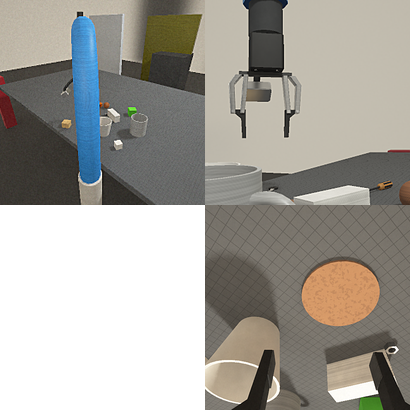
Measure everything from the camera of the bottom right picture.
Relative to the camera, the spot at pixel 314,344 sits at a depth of 0.280 metres.
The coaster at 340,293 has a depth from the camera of 0.220 metres.
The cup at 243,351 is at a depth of 0.194 metres.
